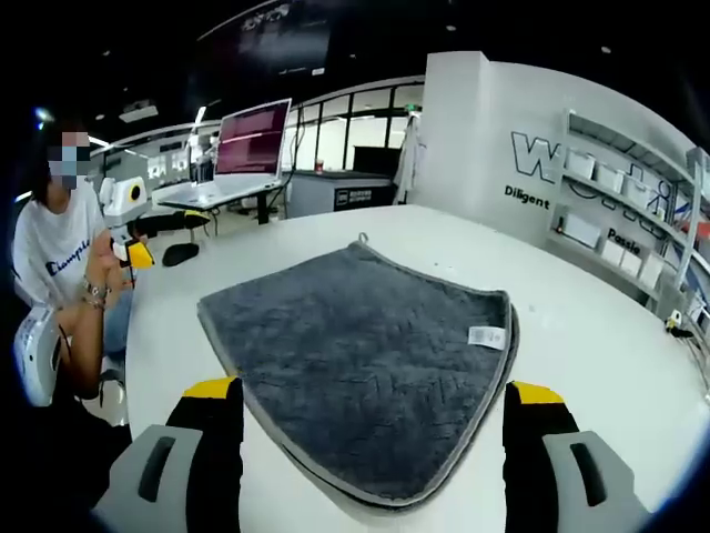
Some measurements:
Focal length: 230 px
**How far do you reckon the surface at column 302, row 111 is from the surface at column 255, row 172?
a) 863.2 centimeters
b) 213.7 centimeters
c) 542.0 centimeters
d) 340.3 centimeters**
c)

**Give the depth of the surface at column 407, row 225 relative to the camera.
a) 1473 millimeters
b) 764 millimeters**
b)

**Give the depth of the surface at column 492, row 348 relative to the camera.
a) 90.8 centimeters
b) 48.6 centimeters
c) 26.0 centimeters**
c)

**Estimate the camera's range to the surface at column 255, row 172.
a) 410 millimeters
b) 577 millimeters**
b)

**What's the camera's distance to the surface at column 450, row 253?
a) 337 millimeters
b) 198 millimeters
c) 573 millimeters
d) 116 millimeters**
c)

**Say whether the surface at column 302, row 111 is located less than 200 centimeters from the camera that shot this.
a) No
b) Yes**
a)

